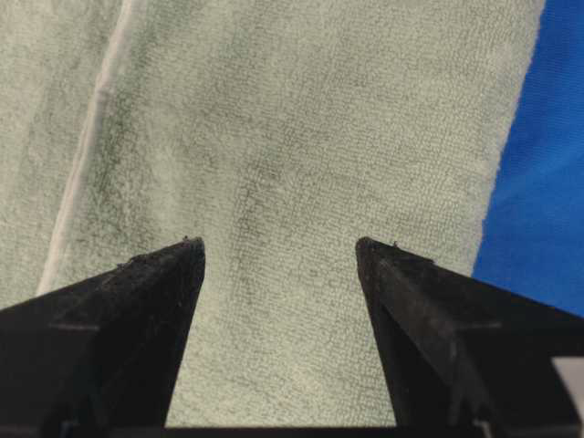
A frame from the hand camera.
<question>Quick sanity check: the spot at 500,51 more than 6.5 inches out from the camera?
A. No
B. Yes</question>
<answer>B</answer>
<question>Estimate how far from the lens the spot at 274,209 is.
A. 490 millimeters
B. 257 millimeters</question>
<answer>B</answer>
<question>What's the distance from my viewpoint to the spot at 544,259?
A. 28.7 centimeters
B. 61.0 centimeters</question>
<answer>A</answer>
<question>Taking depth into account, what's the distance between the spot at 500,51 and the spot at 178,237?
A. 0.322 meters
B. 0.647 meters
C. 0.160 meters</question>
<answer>C</answer>
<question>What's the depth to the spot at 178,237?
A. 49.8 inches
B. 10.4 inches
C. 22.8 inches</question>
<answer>B</answer>
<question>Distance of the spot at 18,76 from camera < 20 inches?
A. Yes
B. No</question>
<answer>A</answer>
